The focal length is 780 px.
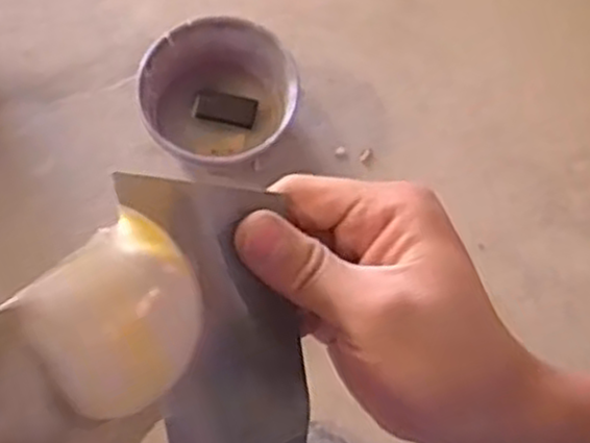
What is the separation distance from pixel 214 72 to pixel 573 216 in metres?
0.901

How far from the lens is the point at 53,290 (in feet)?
0.734

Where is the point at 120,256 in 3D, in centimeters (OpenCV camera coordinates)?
(-5.6, 1.1, 24.6)

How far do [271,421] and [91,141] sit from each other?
153.5cm

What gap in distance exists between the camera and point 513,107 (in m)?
2.076

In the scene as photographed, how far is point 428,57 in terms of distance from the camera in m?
2.181

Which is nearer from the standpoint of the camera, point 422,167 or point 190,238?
point 190,238

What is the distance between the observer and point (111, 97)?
5.764 ft

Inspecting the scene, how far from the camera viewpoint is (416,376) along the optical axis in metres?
0.285

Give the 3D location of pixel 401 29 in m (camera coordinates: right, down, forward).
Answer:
(0.261, -0.483, 2.194)

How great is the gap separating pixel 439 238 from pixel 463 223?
69.77 inches

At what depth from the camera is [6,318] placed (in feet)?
0.692

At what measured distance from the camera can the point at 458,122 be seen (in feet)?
7.066

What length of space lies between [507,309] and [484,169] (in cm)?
36.0

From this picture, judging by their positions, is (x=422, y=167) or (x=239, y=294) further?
(x=422, y=167)

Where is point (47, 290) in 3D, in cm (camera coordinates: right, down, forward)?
(-7.3, 2.0, 22.2)

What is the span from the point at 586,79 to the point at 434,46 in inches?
14.54

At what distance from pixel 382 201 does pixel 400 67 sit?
194.2cm

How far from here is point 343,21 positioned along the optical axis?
7.218ft

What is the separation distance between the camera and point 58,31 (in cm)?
190.7
